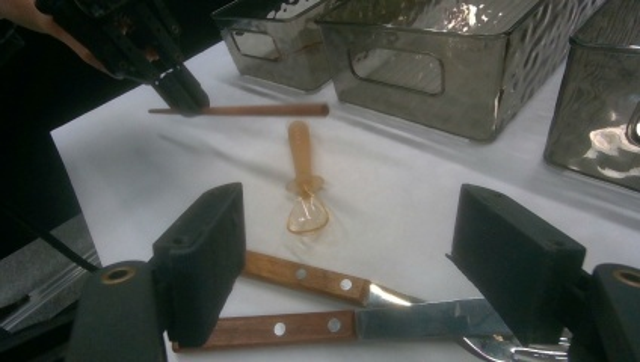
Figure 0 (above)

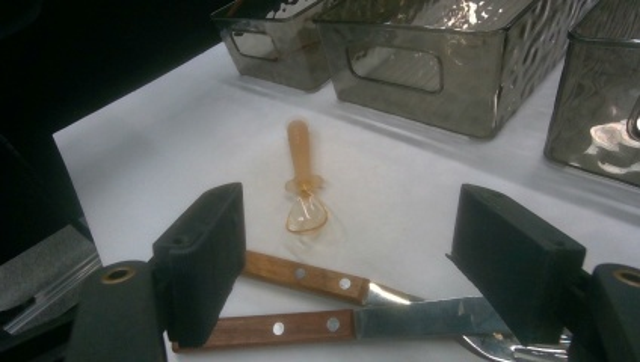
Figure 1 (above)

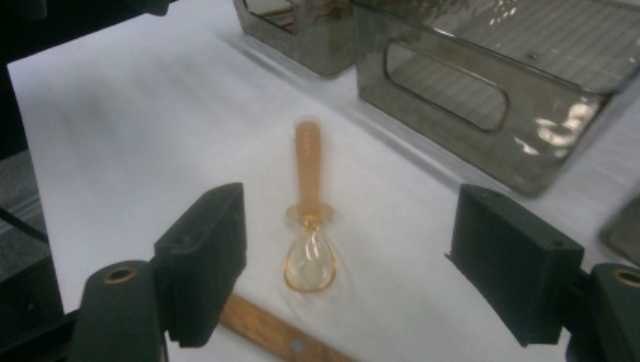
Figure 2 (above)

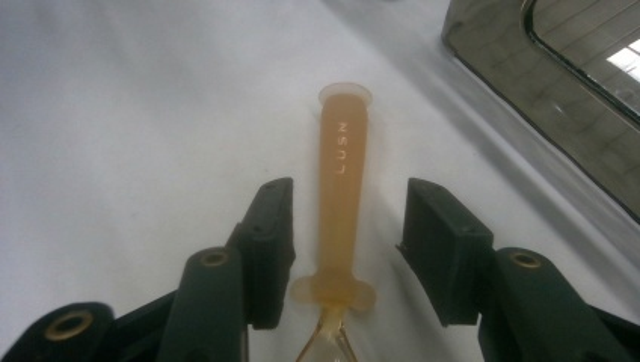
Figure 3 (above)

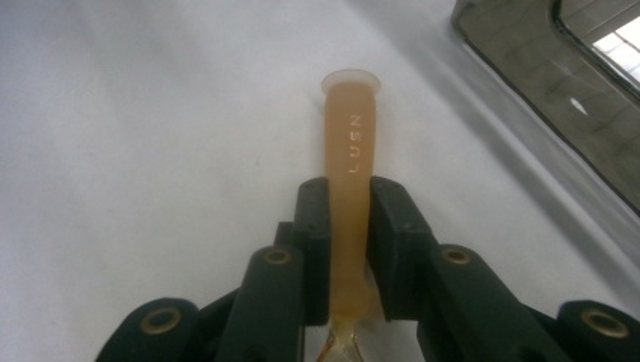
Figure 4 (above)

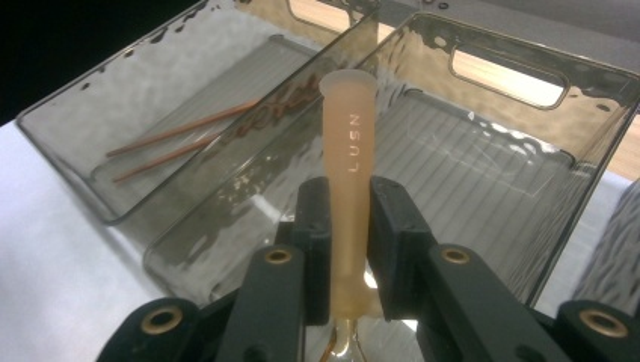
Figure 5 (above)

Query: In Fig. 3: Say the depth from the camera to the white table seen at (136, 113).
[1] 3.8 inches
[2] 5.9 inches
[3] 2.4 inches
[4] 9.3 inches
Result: [2]
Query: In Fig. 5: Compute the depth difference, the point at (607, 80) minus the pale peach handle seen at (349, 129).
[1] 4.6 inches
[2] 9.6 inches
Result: [1]
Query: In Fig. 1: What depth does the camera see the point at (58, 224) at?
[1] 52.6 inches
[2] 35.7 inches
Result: [1]
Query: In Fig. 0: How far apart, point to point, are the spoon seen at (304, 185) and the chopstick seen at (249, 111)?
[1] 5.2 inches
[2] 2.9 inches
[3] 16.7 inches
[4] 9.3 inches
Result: [2]
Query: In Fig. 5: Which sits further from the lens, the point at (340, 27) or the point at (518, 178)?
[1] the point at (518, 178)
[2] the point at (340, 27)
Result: [2]
